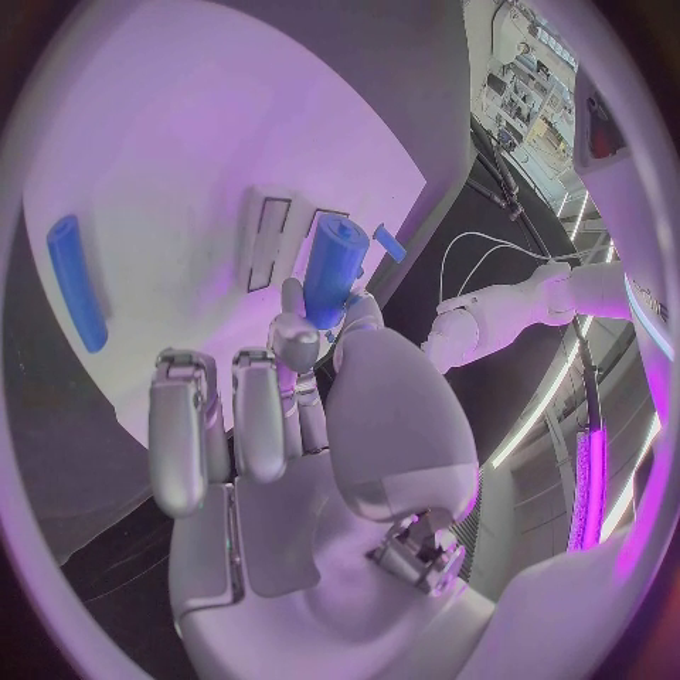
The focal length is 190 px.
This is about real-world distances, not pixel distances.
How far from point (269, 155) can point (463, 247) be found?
69.0cm

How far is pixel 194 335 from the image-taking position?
12.1 cm

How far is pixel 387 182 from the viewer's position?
17.8 centimetres

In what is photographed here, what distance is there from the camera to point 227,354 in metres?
0.17

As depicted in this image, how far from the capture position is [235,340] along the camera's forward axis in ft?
0.55

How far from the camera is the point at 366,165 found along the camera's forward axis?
5.48 inches

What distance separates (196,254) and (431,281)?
2.308ft

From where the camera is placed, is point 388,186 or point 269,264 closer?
point 269,264

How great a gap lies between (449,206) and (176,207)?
0.68 meters

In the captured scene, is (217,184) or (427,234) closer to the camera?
(217,184)

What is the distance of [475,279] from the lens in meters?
0.56

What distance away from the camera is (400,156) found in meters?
0.16

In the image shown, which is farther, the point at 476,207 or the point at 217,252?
the point at 476,207

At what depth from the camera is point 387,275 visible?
17.40 inches

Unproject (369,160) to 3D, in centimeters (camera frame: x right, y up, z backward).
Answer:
(3.1, 12.5, -13.8)

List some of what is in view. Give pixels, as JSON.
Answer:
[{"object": "short blue plastic cylinder", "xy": [335, 271]}]

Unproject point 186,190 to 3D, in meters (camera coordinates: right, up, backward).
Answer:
(-0.068, 0.055, -0.062)

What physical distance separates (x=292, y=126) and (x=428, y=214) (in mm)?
408
